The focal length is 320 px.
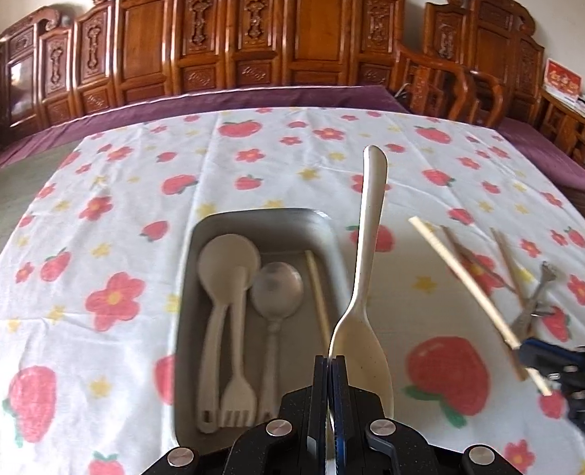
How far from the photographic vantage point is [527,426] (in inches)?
6.85

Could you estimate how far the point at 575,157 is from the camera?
963mm

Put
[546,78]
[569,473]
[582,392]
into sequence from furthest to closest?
[546,78]
[569,473]
[582,392]

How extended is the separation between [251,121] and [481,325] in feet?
1.706

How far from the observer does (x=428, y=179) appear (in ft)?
1.458

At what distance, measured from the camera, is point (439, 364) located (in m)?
0.227

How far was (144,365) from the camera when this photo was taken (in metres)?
0.226

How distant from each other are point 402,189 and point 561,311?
0.267 meters

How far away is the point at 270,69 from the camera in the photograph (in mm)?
1142

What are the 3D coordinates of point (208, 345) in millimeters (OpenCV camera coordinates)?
(-63, 76, 216)

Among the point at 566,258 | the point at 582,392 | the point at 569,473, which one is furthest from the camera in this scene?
the point at 566,258

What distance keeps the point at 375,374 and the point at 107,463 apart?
0.694 ft

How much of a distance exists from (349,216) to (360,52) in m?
1.074

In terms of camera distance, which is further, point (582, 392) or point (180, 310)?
point (180, 310)

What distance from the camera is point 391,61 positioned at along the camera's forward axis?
3.711 ft

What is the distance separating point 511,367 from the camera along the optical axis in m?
0.219

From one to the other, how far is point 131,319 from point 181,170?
0.837ft

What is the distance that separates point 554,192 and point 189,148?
0.696m

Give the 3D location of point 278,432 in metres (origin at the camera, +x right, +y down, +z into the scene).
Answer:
(-0.005, 0.050, 0.070)

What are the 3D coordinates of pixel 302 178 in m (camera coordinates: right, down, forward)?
(0.013, -0.081, 0.427)

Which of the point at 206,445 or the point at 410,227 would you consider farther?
the point at 410,227

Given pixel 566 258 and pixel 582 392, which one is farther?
pixel 566 258

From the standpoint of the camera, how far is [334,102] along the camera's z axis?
3.271 feet
